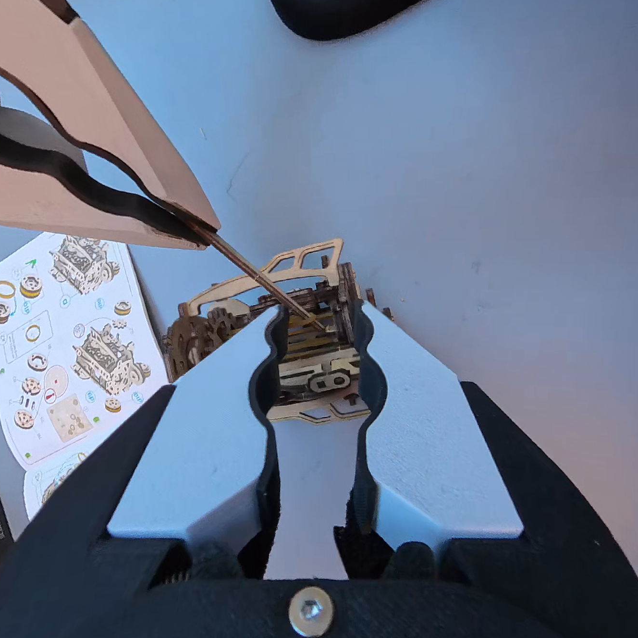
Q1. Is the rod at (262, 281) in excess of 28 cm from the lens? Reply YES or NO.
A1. NO

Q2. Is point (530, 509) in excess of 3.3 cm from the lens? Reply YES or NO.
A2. YES

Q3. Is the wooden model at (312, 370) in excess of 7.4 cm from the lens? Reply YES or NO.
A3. YES

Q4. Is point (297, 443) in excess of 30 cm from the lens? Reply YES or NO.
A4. NO

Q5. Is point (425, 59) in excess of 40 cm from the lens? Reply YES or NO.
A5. NO

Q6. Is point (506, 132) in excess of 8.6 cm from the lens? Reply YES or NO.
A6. YES

